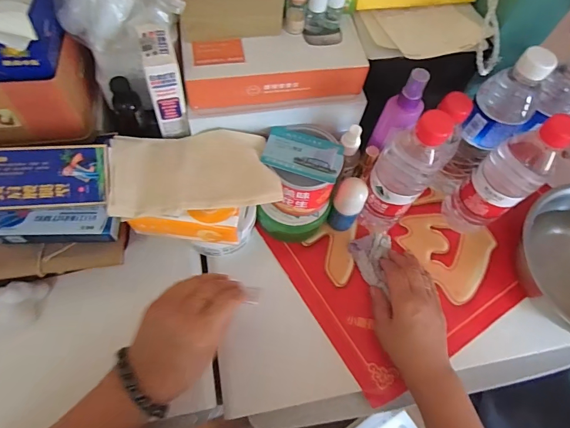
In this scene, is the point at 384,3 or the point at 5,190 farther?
the point at 384,3

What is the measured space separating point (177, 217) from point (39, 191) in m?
0.132

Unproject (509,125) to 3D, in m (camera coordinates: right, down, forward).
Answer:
(0.252, -0.099, 0.429)

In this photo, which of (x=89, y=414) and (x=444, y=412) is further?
(x=444, y=412)

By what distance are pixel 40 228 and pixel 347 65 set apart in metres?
0.366

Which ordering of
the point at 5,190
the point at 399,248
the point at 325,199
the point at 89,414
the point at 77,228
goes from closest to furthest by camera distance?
the point at 89,414
the point at 5,190
the point at 77,228
the point at 325,199
the point at 399,248

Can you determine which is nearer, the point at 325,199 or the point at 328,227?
the point at 325,199

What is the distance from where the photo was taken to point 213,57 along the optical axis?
1.271 feet

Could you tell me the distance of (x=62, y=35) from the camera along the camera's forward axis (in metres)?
0.377

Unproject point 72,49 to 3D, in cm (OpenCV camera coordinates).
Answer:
(-21.9, -17.0, 39.5)

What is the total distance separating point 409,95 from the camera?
0.394m

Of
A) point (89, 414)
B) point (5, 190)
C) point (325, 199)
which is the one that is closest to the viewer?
point (89, 414)

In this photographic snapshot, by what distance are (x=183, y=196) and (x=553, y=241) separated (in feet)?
1.697

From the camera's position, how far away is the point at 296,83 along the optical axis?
405 mm

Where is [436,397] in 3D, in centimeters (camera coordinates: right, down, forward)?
(16.0, 19.4, 40.4)

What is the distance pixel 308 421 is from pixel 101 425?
0.233 meters

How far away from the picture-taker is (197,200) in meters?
0.392

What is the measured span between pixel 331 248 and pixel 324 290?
0.058 m

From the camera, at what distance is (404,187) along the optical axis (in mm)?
482

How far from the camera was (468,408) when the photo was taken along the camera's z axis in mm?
391

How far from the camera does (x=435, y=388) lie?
1.335ft

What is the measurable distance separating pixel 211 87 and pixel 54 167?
17.2 cm

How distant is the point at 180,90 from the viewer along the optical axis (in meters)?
0.379
